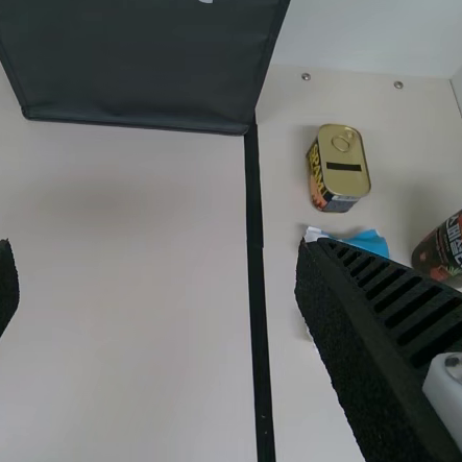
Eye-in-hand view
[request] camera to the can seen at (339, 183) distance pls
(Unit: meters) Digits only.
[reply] 0.462
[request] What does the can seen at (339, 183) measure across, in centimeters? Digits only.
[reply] 6.4
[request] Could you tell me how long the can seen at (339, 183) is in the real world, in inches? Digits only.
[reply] 4.2
